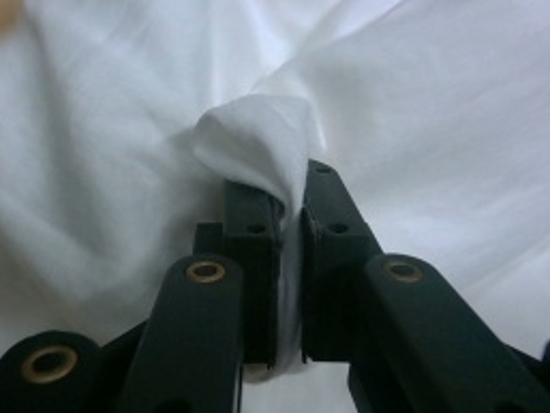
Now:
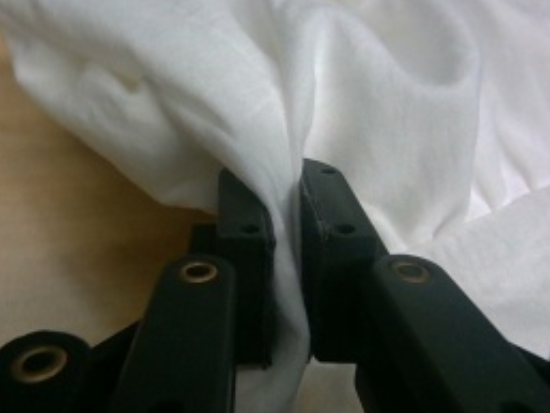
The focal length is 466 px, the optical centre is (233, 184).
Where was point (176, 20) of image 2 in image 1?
out of view
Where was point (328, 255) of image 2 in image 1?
on the gripper
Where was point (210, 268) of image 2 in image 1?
on the gripper
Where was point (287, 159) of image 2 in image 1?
moved
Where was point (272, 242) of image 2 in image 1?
on the gripper
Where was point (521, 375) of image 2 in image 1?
on the gripper
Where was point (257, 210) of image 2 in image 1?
on the gripper
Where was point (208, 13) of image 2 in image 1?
out of view
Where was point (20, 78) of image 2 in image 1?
out of view
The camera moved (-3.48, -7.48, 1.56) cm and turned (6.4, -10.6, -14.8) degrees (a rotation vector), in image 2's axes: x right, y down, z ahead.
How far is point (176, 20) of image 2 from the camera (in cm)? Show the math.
Same point in image 1: out of view, so can't triangulate
Depth by eye ~ 12.6 cm
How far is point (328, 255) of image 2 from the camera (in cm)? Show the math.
Same point in image 1: it moves with the camera, so can't triangulate
Depth by eye ~ 7.8 cm
